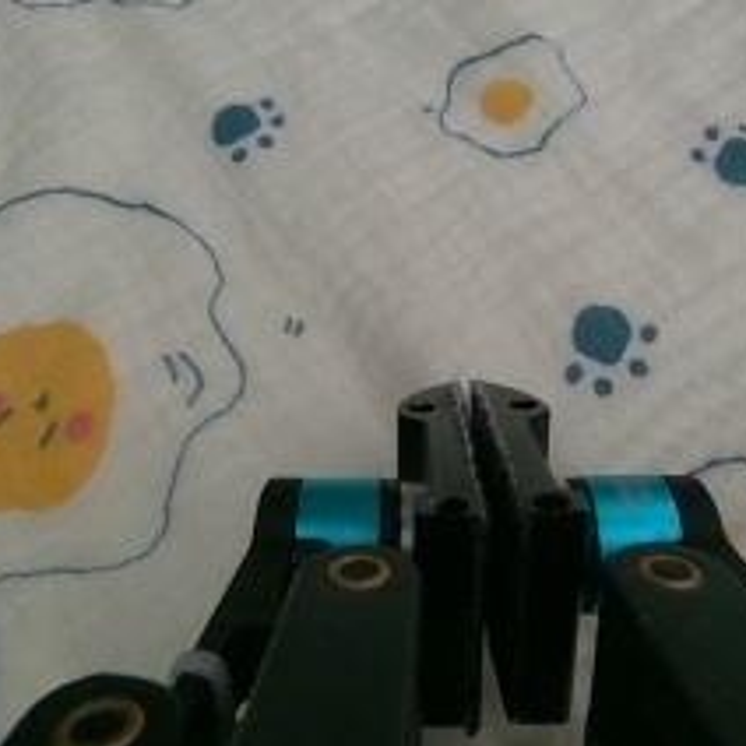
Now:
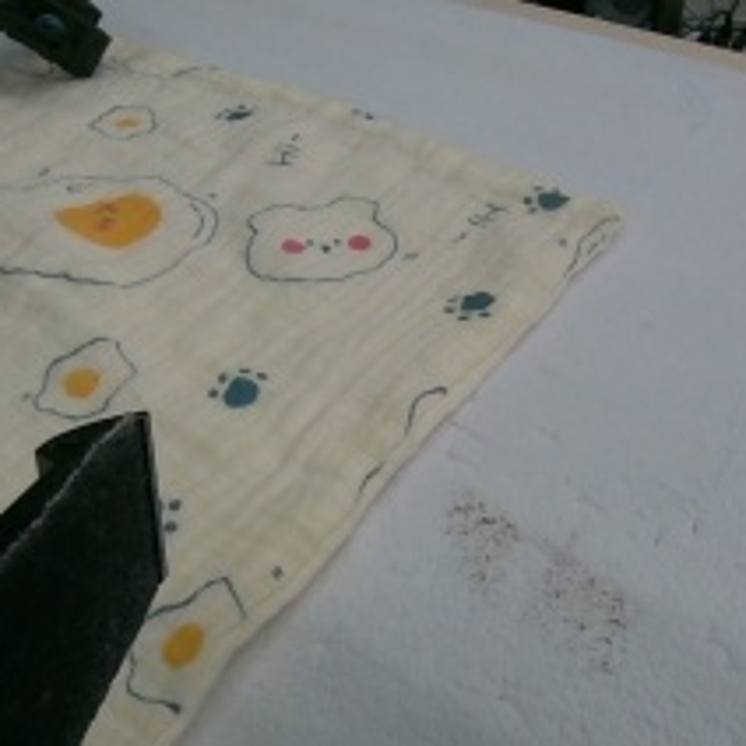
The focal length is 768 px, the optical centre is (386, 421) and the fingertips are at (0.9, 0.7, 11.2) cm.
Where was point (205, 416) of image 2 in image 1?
[690, 192]
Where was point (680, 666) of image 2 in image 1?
out of view
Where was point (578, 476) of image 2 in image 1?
out of view
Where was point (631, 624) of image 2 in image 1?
out of view
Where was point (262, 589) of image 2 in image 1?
out of view
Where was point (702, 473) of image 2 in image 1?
out of view
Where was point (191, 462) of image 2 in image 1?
[671, 263]
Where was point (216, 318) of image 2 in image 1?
[694, 35]
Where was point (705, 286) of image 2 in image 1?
out of view
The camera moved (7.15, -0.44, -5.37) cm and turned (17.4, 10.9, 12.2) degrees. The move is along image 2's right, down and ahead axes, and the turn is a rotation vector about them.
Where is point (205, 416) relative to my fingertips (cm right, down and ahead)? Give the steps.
Match in image 1: (690, 192)
Lens distortion: small
Without the rotation = (690, 192) rotated by (-17.4, -10.9, -12.2) degrees = (495, 398)
Parallax in x = 495 - 205 = 290 px
Pixels from centre = 495 - 386 = 109 px
Depth = (focal length * move right - pixels from centre * move ahead) / parallax = (768 * 7.15 - 109 * (-5.37)) / 290 = (5491.2 - (-585.33)) / 290 = 6076.53 / 290 = 21.0 cm
Right of the camera = (x - centre x) * depth / focal length = (205 - 386) * 21.0 / 768 = -4.9 cm
Down from the camera = (y - centre y) * depth / focal length = (416 - 421) * 21.0 / 768 = -0.1 cm
Offset = (right, down, depth) - fingertips = (-4.9, -0.1, 21.0) - (0.9, 0.7, 11.2) = (-5.8, -0.8, 9.8) cm
Between the fingers? no
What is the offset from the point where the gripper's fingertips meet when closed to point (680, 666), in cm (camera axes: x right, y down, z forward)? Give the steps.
Match in image 1: out of view, so can't triangulate
Estimated depth: about 15.9 cm
Right of the camera = (x - centre x) * depth / focal length = (680 - 386) * 15.9 / 768 = 6.1 cm
Down from the camera = (y - centre y) * depth / focal length = (666 - 421) * 15.9 / 768 = 5.1 cm
Offset = (right, down, depth) - fingertips = (6.1, 5.1, 15.9) - (0.9, 0.7, 11.2) = (5.2, 4.4, 4.7) cm
Between the fingers? no
